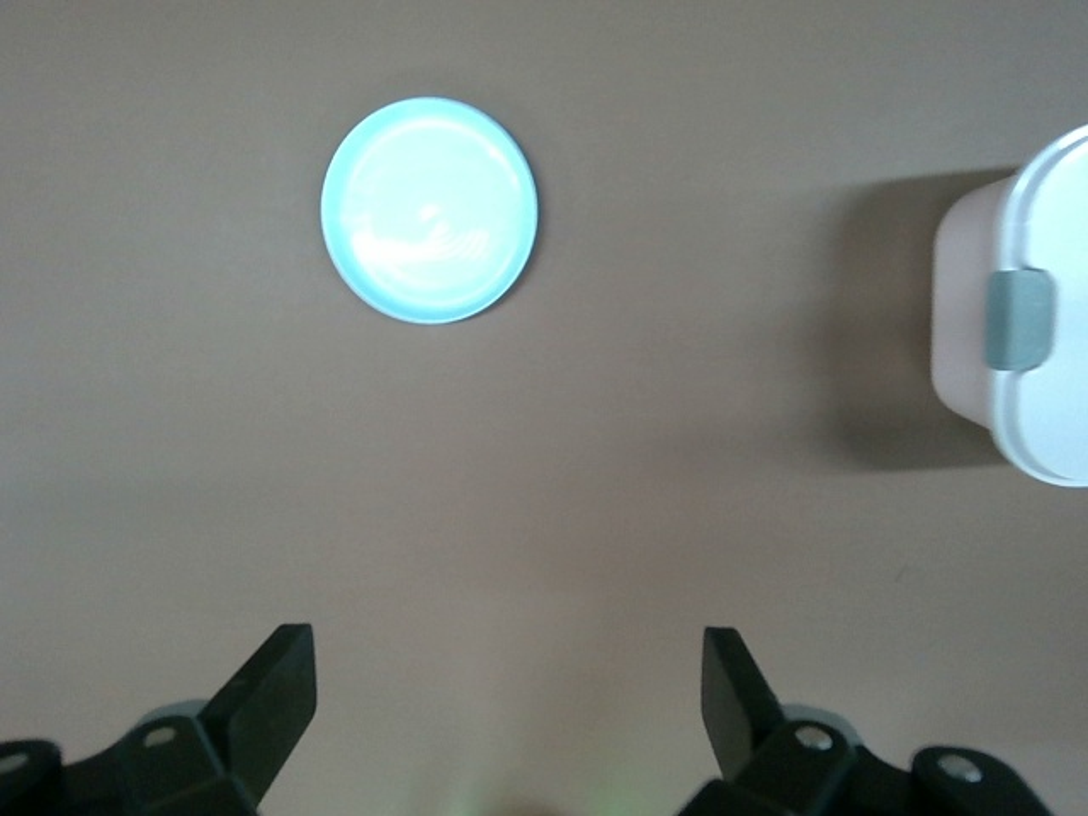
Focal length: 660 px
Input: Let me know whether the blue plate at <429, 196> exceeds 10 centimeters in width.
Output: yes
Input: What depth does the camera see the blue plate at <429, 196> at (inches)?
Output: 22.5 inches
